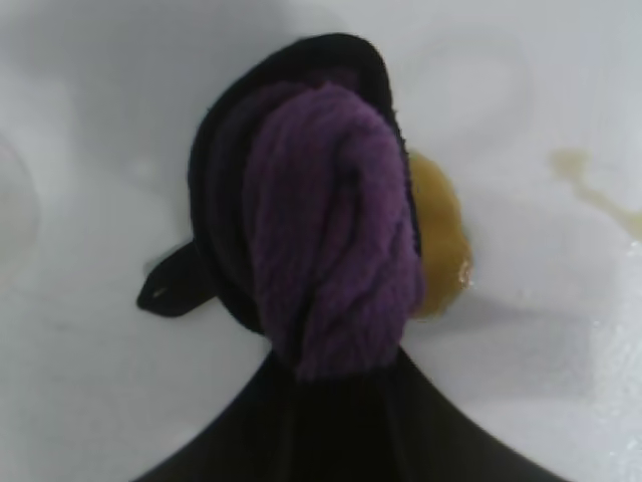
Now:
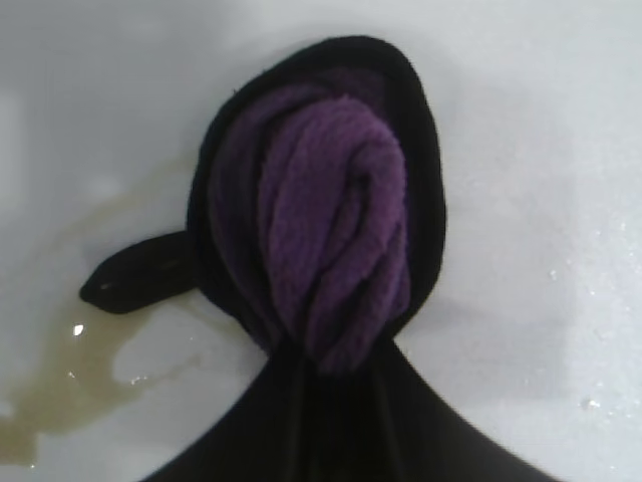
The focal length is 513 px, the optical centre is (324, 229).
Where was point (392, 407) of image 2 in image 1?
on the gripper
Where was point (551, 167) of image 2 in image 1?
out of view
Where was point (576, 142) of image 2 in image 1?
out of view
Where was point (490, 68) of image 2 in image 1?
out of view
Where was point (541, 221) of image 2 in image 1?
out of view
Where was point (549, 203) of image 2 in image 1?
out of view
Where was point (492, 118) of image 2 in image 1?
out of view
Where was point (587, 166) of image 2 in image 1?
out of view
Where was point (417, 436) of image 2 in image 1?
on the gripper
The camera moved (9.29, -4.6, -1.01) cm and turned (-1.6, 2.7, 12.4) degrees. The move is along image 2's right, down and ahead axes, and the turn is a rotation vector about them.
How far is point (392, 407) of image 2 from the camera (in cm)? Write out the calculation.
Match in image 1: it moves with the camera, so can't triangulate
Depth by eye: about 8.2 cm
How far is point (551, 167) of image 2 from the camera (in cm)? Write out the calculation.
Match in image 1: out of view, so can't triangulate
Depth by eye: about 14.4 cm
